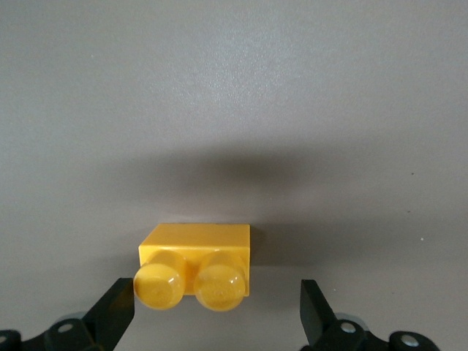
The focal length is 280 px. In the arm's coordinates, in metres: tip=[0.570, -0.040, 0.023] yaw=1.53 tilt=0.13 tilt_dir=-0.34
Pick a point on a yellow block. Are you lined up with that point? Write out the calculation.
Yellow block: pixel (200, 259)
Going straight down, the gripper lands at: (218, 285)
Offset right in the image ~ -0.009 m
Offset up in the image ~ 0.019 m
Image right, in the arm's axes = (cos(yaw), sin(yaw)) = (cos(1.53), sin(1.53)) = (0.041, 0.999)
Image up, in the arm's axes = (-sin(yaw), cos(yaw)) = (-0.999, 0.041)
Move = offset right * image right + offset up * image up = -0.009 * (0.041, 0.999) + 0.019 * (-0.999, 0.041) = (-0.019, -0.008) m
New position = tip + move = (0.570, -0.040) + (-0.019, -0.008) = (0.551, -0.048) m
Distance to move = sqrt((-0.019)**2 + (-0.008)**2) = 0.021 m
Lined up (within 0.02 m)? 0.021 >= 0.02, so no
